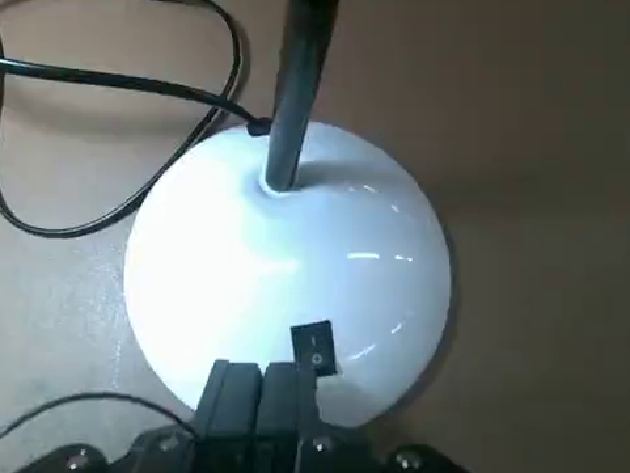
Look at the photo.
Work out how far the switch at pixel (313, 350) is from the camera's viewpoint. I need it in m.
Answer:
It's roughly 0.186 m from the lens.
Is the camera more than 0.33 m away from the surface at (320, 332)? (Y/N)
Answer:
N
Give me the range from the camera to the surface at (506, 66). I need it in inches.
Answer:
It's 10.6 in away.
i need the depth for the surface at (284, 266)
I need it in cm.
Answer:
The surface at (284, 266) sits about 20.7 cm away.
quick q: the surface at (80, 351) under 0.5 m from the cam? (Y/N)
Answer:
Y
